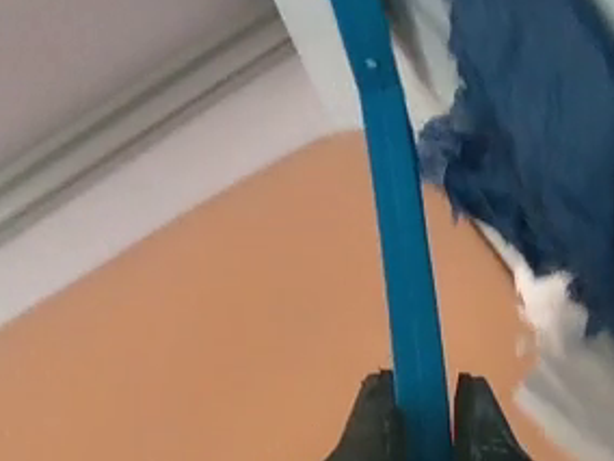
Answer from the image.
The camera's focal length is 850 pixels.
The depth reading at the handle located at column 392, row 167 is 5 in.
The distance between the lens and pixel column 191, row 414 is 11 in.
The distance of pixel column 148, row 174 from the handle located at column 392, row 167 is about 19 in.
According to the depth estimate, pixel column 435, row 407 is 4 in from the camera.
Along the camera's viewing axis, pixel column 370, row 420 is 4 in out.
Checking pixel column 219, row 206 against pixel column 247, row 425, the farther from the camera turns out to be pixel column 219, row 206.
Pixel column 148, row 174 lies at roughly 23 in from the camera.
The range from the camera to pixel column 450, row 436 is 4 in.
